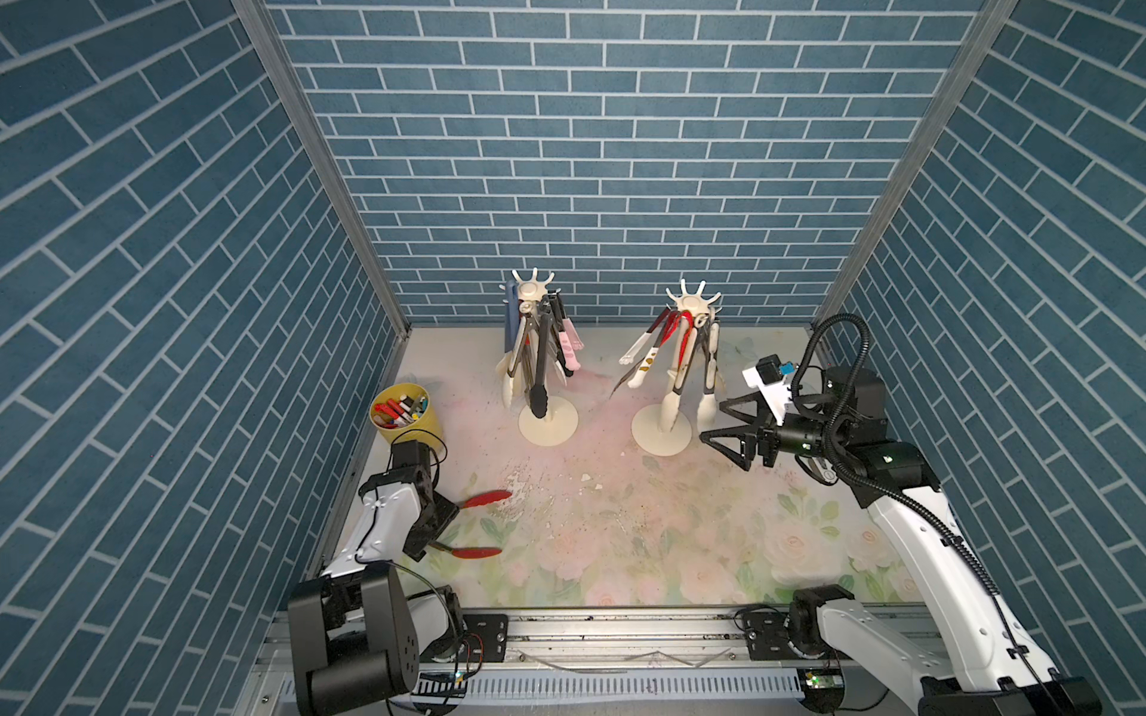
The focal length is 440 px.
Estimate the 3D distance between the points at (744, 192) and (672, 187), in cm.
16.0
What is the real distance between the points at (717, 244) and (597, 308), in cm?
35.7
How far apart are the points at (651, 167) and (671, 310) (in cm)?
39.5
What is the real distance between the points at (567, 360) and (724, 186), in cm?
52.5
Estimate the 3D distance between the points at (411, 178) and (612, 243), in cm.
46.7
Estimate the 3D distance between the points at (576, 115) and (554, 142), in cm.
6.9
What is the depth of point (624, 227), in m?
1.032
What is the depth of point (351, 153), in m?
0.892
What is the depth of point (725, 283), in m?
1.166
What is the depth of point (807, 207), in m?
0.998
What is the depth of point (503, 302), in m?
0.706
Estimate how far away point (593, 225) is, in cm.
102.3
